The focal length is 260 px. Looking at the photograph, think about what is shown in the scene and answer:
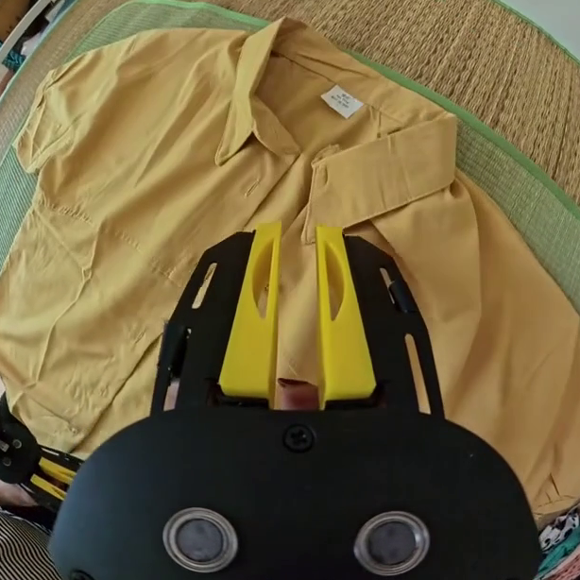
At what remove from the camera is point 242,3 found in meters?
0.195

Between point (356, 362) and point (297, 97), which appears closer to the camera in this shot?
point (356, 362)

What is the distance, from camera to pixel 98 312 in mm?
236

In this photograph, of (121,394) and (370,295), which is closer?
(370,295)

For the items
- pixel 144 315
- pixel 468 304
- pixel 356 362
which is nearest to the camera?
pixel 356 362

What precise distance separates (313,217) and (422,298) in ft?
0.341

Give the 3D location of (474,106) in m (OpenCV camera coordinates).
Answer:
(0.178, -0.165, 0.170)

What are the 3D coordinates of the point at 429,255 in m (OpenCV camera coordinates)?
(0.100, -0.022, 0.174)

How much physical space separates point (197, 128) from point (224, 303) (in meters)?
0.208

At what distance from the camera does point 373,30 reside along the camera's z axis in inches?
6.96

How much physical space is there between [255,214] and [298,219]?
0.037 m

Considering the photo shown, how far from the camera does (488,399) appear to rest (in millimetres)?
176

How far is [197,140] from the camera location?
20.8 centimetres

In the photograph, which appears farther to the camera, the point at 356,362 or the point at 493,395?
the point at 493,395

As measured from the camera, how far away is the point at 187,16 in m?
0.201

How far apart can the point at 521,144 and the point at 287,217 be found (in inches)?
9.53

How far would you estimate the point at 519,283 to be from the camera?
170 millimetres

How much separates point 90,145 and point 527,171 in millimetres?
471

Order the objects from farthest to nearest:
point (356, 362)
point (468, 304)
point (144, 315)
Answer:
1. point (144, 315)
2. point (468, 304)
3. point (356, 362)

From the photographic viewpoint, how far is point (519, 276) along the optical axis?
0.170 meters

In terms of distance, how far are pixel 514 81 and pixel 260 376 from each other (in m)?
0.348

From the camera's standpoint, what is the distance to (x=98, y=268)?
0.772 feet

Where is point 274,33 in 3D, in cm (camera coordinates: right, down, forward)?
(-1.7, -21.5, 15.5)
